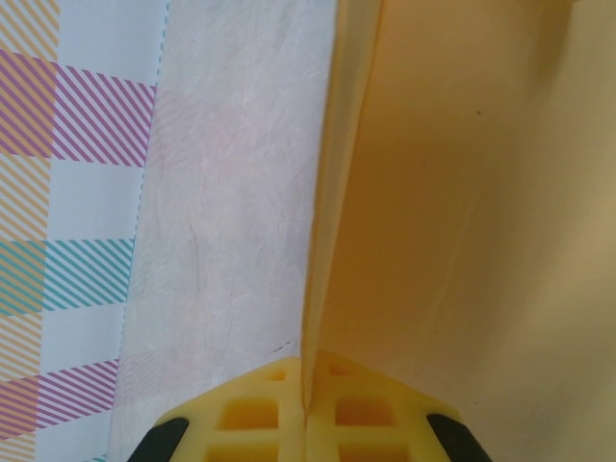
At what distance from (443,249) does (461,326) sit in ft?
0.091

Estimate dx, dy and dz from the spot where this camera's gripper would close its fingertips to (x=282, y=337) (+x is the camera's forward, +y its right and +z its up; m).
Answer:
(0.132, -0.013, -0.027)

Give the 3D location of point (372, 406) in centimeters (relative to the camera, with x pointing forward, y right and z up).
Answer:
(7.0, 1.3, -3.3)

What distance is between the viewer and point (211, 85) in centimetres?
28.5

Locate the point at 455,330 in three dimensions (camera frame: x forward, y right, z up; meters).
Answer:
(0.133, 0.054, -0.035)

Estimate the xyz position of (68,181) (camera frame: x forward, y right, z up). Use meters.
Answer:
(0.379, -0.236, 0.051)

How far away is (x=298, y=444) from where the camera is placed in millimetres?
56

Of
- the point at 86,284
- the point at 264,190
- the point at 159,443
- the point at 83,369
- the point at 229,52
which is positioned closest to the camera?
the point at 159,443

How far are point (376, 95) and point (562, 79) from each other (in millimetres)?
66

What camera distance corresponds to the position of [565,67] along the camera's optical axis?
11.1cm

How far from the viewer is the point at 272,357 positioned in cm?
23.2

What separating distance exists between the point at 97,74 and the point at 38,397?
15.19 inches

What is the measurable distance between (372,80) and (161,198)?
26.0 cm

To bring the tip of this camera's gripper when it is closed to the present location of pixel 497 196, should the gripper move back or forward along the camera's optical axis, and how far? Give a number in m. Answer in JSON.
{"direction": "forward", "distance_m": 0.031}

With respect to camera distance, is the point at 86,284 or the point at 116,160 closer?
the point at 116,160

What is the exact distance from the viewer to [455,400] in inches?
5.14

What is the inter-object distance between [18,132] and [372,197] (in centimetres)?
34.6

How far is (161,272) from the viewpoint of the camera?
0.360 metres

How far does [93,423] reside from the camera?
0.519 meters

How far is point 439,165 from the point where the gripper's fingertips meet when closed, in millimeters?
91

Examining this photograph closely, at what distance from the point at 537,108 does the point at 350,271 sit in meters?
0.092

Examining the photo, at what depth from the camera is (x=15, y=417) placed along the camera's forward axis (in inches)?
17.59

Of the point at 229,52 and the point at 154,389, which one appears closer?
the point at 229,52

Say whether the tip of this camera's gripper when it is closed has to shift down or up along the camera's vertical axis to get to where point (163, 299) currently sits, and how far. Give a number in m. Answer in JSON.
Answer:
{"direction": "down", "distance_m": 0.029}

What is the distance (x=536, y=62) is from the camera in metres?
0.117

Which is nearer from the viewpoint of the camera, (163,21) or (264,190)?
(264,190)

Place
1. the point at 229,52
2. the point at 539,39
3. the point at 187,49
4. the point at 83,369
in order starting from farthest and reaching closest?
1. the point at 83,369
2. the point at 187,49
3. the point at 229,52
4. the point at 539,39
